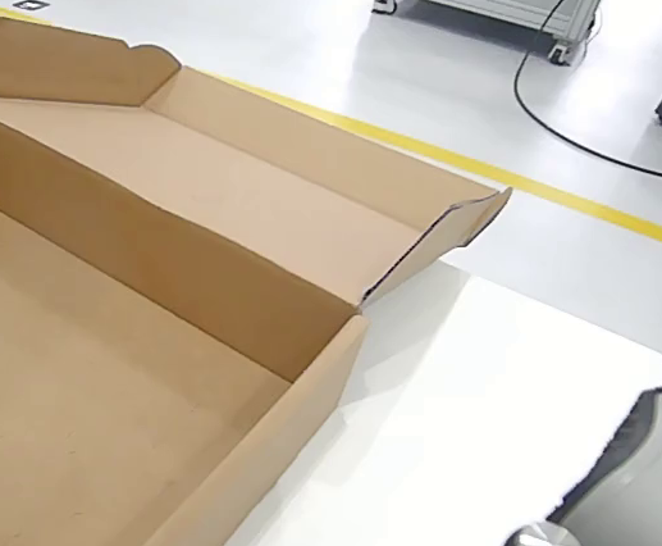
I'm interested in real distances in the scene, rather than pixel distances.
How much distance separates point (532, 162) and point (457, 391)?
1866 mm

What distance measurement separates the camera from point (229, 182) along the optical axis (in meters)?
0.433

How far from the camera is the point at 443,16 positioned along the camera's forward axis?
3.222m

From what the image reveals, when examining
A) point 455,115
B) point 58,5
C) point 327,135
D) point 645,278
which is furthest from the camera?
point 58,5

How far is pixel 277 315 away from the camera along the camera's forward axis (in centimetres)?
33.4

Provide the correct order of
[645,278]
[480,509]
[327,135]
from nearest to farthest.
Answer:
[480,509], [327,135], [645,278]

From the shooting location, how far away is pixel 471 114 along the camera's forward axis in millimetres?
2343

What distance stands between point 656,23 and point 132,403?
4190mm

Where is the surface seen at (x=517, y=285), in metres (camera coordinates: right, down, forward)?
(0.444, 0.035, 1.573)

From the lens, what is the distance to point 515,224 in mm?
1790

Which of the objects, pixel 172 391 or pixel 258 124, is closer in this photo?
pixel 172 391

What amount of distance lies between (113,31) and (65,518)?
2477mm

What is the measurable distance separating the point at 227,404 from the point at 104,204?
143 mm

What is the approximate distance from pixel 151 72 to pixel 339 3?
2783 millimetres

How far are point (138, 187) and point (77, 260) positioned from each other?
3.13 inches

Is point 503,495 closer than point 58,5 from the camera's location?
Yes

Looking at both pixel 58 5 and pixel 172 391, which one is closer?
pixel 172 391

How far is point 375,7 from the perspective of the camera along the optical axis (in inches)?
124.32

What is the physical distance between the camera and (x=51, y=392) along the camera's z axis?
1.010ft

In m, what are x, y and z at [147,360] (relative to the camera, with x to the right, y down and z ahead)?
(-0.107, 0.050, 0.339)

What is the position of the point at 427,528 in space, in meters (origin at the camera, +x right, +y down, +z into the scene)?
(0.047, 0.125, 0.294)

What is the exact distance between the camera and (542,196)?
1943 mm

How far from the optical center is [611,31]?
349.7 cm
